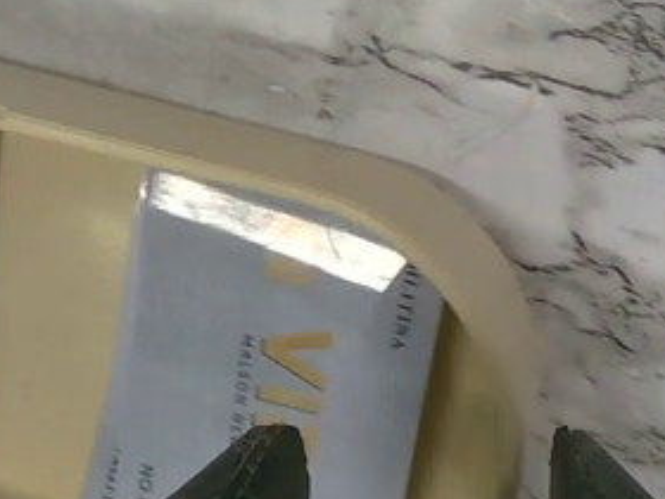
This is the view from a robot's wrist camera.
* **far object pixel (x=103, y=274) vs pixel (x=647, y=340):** pixel (x=103, y=274)
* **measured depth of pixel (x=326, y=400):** 18.4 centimeters
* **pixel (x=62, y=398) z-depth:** 21.1 centimeters
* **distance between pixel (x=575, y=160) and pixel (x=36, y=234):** 10.3 centimeters
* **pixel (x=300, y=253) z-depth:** 18.1 centimeters
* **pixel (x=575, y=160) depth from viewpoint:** 17.2 centimeters
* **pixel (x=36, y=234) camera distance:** 20.5 centimeters
